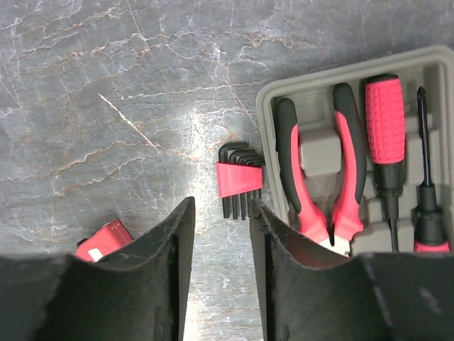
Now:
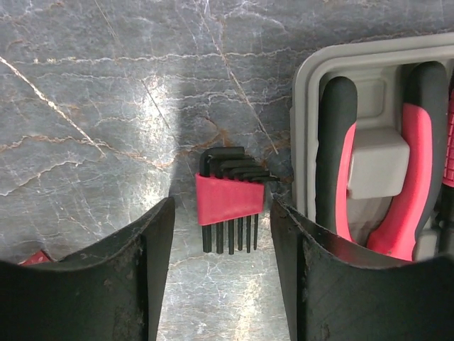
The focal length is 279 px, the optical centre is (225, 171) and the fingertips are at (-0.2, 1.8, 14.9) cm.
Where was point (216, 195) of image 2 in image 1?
[230, 176]
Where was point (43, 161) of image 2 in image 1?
[123, 158]
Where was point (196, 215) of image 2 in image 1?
[217, 191]
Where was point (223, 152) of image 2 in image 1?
[232, 147]
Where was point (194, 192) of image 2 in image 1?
[215, 176]
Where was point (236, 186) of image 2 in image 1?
[242, 169]
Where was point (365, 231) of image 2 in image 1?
[330, 203]
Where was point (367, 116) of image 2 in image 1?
[313, 121]
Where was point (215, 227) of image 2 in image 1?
[231, 199]
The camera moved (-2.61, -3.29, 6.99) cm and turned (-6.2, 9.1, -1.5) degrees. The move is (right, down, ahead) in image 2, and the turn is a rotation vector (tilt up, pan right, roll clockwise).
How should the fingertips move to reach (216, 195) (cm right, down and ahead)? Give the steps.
Match in image 1: (230, 176)
Lens distortion: small
Corrected for the turn = (230, 176) rotated by (6.2, -9.1, 1.5) degrees = (186, 145)
Parallax in y = 145 - 195 = -50 px
Pixels from centre = 145 - 171 = -26 px
Depth = (focal length · move down - pixels from centre · move ahead) / parallax = (279 · (-3.29) - (-26) · 6.99) / (-50) = (-917.91 - (-181.74)) / (-50) = -736.17 / (-50) = 14.7 cm
Right of the camera = (x - centre x) · depth / focal length = (216 - 225) · 14.7 / 279 = -0.5 cm
Down from the camera = (y - centre y) · depth / focal length = (195 - 171) · 14.7 / 279 = 1.3 cm
Offset = (right, down, depth) - fingertips = (-0.5, 1.3, 14.7) - (-0.2, 1.8, 14.9) = (-0.3, -0.5, -0.2) cm
Between the fingers? yes
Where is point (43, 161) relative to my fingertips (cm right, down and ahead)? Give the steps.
Match in image 1: (123, 158)
Lens distortion: small
Corrected for the turn = (123, 158) rotated by (6.2, -9.1, 1.5) degrees = (68, 122)
Parallax in y = 122 - 161 = -39 px
Pixels from centre = 122 - 171 = -49 px
Depth = (focal length · move down - pixels from centre · move ahead) / parallax = (279 · (-3.29) - (-49) · 6.99) / (-39) = (-917.91 - (-342.51)) / (-39) = -575.4 / (-39) = 14.8 cm
Right of the camera = (x - centre x) · depth / focal length = (43 - 225) · 14.8 / 279 = -9.7 cm
Down from the camera = (y - centre y) · depth / focal length = (161 - 171) · 14.8 / 279 = -0.5 cm
Offset = (right, down, depth) - fingertips = (-9.7, -0.5, 14.8) - (-0.2, 1.8, 14.9) = (-9.5, -2.3, -0.1) cm
Between the fingers? no
